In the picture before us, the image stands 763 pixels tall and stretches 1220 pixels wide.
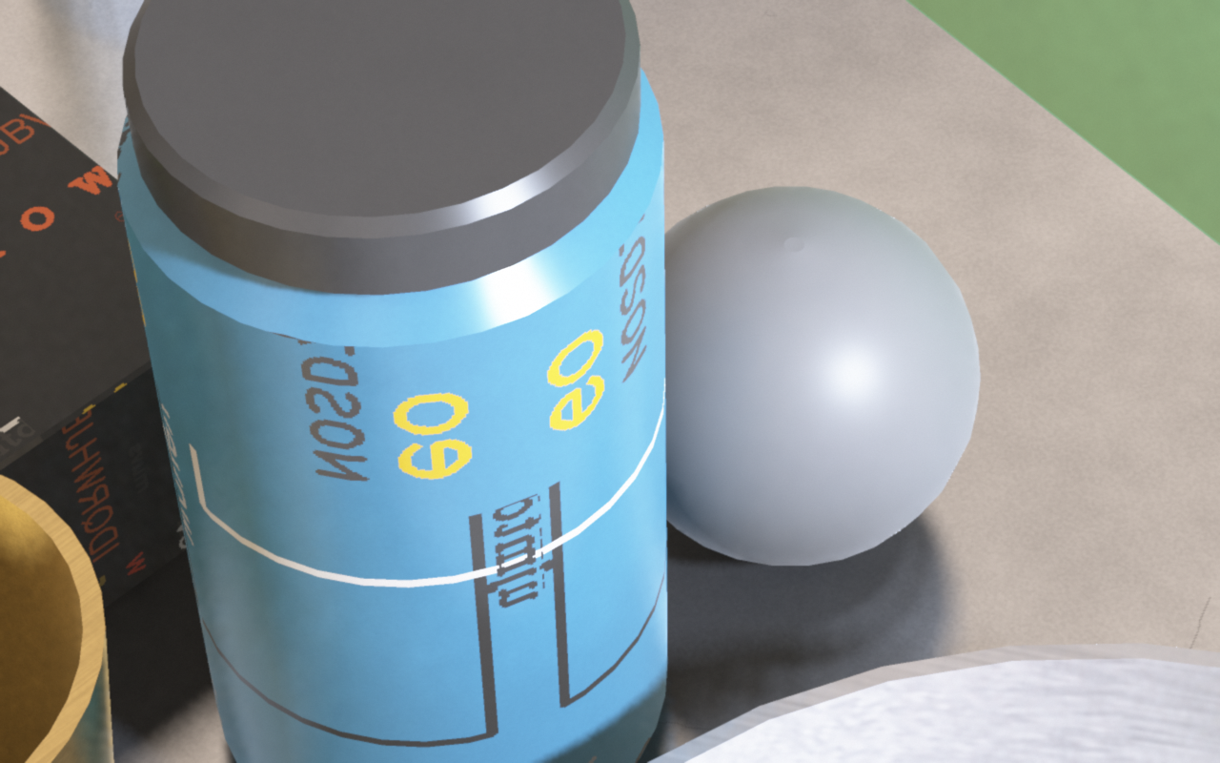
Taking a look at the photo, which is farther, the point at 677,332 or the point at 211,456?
the point at 677,332

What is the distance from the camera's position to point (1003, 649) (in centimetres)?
50.5

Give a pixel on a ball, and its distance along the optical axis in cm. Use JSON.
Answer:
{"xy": [809, 376], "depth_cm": 52.6}

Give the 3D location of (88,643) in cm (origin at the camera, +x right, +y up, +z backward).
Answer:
(-7.0, -3.5, -42.9)

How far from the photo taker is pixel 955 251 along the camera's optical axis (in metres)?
0.625

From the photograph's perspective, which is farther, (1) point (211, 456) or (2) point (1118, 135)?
(2) point (1118, 135)

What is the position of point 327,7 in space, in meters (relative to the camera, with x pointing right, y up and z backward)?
(-0.040, 0.053, -0.446)

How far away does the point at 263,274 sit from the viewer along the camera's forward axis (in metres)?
0.429

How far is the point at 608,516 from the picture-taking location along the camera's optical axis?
1.578 ft

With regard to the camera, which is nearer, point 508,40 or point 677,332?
point 508,40

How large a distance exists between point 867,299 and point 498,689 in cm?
9.4

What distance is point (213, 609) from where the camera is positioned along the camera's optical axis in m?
0.505

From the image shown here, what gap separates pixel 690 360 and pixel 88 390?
102mm

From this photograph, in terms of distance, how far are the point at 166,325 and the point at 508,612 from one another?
7.0 centimetres

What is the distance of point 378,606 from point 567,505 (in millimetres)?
32

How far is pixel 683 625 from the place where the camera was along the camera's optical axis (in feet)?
1.855

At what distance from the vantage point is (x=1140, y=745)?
0.508m

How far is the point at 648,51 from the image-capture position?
0.664 metres
